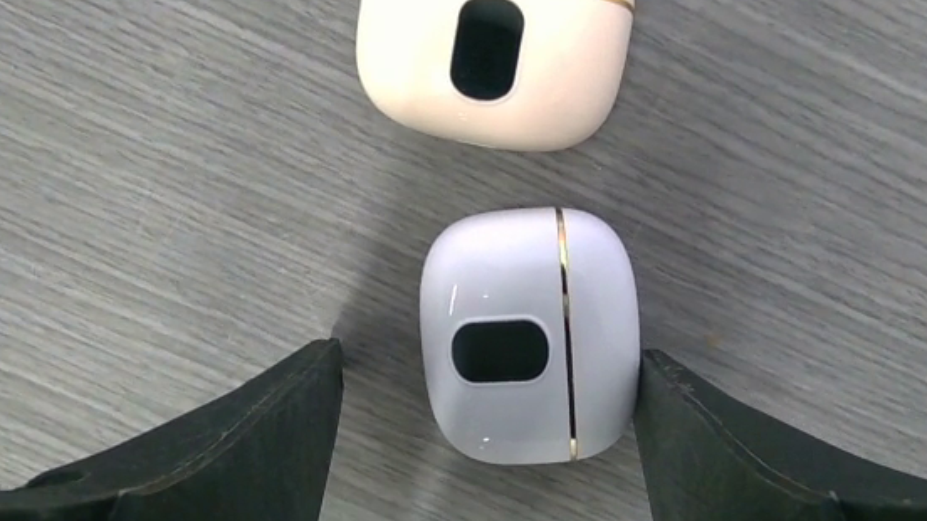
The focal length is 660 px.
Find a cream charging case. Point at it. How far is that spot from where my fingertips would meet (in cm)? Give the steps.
Where the fingertips would meet: at (482, 363), depth ≈ 14.9 cm
Cream charging case: at (497, 14), depth ≈ 12.0 cm
Forward = object depth - fingertip depth = 12.0 - 14.9 = -2.9 cm
Right of the fingertips ≈ 0.3 cm
Down from the fingertips ≈ -6.7 cm
Distance = sqrt(forward^2 + right^2 + down^2) = sqrt((-2.9)^2 + 0.3^2 + (-6.7)^2) = 7.3 cm
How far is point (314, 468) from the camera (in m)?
0.128
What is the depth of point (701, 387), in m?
0.113
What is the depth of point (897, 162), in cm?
14.5
